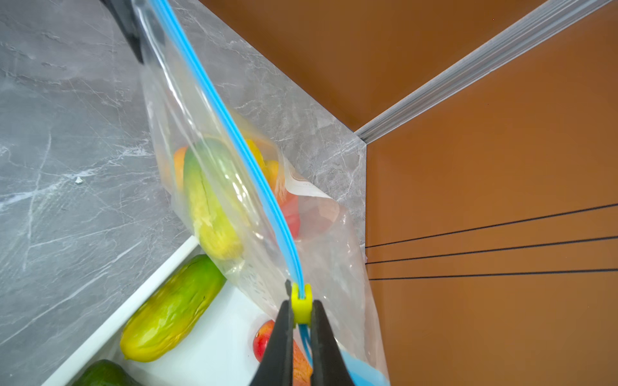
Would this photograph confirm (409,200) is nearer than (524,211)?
No

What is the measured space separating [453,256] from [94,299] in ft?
1.711

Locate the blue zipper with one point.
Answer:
(234, 140)

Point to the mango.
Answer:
(210, 207)

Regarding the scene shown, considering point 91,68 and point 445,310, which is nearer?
point 91,68

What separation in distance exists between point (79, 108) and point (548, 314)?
645 mm

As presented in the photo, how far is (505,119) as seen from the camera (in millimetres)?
413

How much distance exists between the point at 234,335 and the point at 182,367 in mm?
63

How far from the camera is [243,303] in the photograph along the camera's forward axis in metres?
0.312

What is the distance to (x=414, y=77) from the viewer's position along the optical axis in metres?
0.550

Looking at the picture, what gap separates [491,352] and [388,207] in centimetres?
30.4

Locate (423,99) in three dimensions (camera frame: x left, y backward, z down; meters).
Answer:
(-0.317, -0.566, -0.217)

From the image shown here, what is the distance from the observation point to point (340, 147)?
586 millimetres

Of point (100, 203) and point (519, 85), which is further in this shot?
point (519, 85)

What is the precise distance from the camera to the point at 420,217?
0.472 meters

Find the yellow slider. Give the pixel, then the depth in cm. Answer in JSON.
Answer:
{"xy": [301, 302], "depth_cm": 8.7}

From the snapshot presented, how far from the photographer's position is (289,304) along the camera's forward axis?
88mm

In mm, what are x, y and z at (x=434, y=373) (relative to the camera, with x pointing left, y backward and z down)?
(-214, -351, 280)

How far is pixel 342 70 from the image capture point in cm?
56.6

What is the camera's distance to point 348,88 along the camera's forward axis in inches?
23.80
